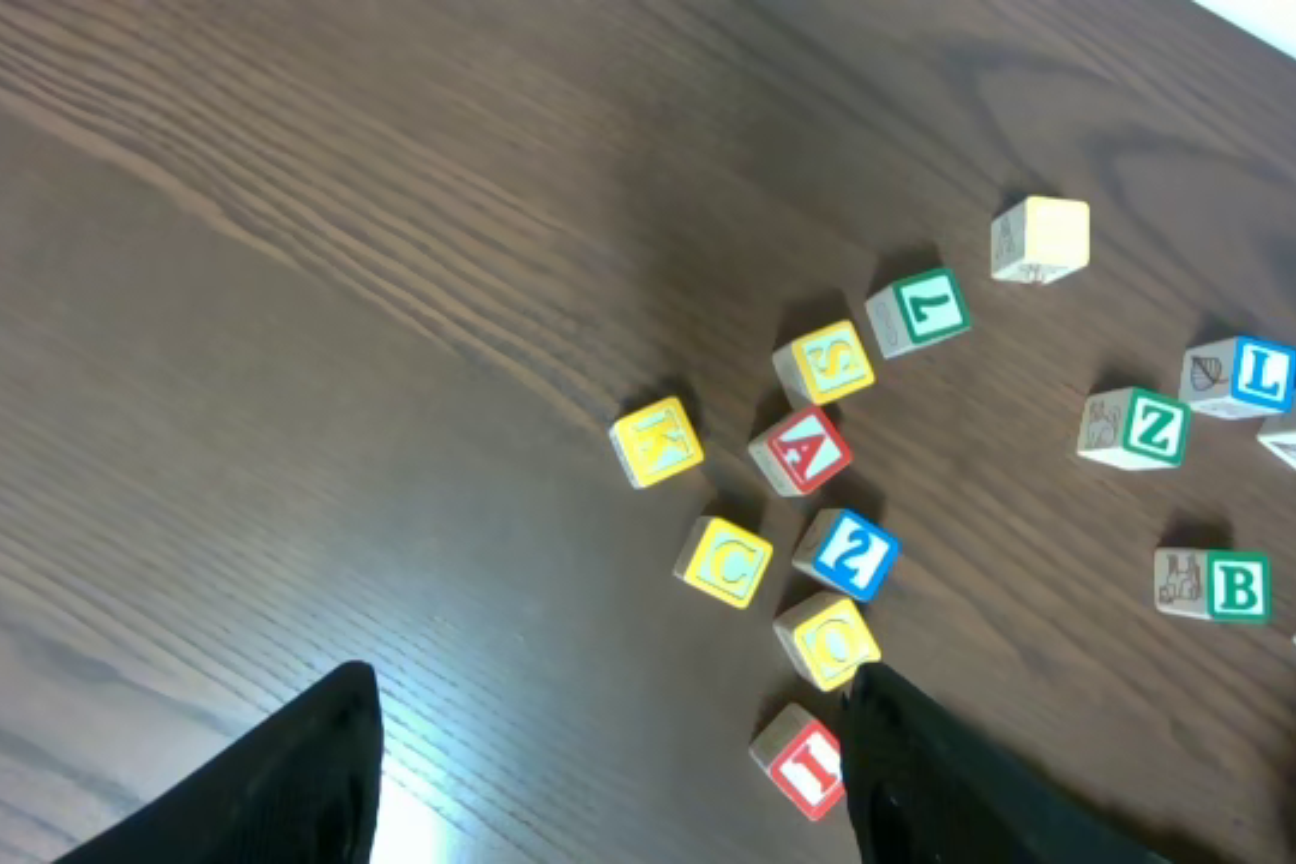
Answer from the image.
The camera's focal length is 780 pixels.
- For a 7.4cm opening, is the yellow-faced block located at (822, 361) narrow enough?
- yes
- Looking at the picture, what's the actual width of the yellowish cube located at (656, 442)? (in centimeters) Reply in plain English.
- roughly 3.2cm
